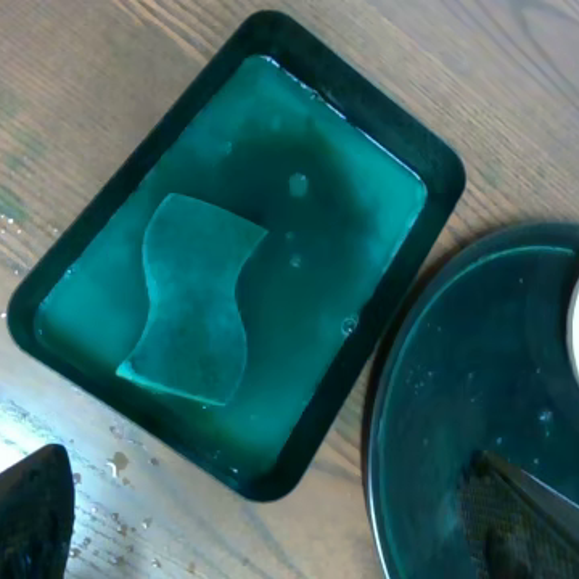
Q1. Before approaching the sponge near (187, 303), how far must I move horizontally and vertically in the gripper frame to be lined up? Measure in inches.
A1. left 2.0 in, down 3.2 in

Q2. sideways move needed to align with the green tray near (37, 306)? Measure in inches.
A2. left 5.3 in

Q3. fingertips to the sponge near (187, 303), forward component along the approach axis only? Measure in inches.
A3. 8.8 in

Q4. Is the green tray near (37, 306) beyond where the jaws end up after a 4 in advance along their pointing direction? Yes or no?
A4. yes

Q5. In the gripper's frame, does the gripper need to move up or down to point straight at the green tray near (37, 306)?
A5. down

